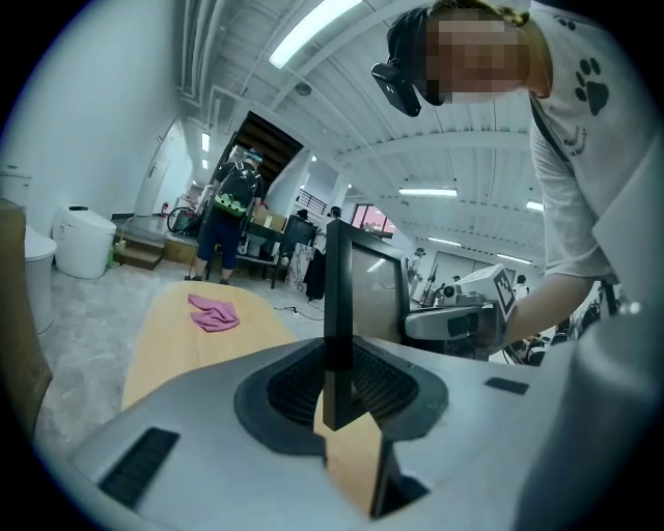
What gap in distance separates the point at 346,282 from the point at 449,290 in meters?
0.19

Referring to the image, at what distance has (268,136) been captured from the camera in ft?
7.98

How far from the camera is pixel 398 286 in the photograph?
14.7 centimetres

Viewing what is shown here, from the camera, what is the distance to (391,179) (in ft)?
9.90

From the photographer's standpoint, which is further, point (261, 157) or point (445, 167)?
point (445, 167)

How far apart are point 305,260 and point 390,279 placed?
8.267 ft

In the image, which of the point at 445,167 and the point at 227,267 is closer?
the point at 227,267

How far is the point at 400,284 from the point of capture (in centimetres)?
14.8

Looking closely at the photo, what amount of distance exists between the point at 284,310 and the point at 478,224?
492.0cm

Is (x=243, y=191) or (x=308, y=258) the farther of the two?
(x=308, y=258)

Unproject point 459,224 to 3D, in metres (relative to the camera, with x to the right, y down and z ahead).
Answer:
(3.589, -1.134, 3.797)

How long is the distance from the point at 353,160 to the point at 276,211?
6.146 feet

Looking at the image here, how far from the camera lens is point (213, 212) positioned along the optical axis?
1235 millimetres

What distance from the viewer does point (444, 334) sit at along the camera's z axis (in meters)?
0.14

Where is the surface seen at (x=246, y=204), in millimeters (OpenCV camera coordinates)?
(-807, -535, 1270)

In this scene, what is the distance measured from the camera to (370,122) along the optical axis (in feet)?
6.10

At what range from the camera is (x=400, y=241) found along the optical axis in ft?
16.42

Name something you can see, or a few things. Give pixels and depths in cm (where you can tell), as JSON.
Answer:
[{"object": "backpack", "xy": [233, 213], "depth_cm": 124.2}, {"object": "table", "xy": [171, 347]}, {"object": "pink cloth", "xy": [215, 312], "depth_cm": 44.9}]
